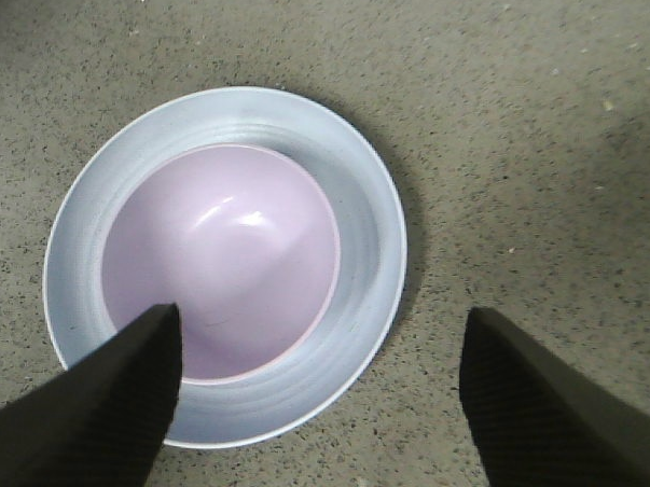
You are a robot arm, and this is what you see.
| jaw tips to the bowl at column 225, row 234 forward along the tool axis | 21.7 centimeters |
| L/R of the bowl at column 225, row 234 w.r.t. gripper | Left |
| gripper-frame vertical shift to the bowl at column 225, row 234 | 6.9 centimeters down |
